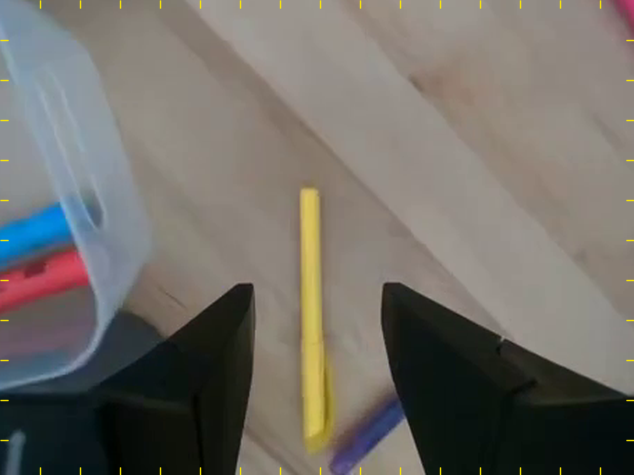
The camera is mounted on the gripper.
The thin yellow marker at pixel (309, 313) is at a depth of 22.1 cm.
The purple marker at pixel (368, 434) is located 15.7 cm from the end effector's fingertips.
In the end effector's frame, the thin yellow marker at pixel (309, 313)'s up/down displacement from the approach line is 5.9 cm down.
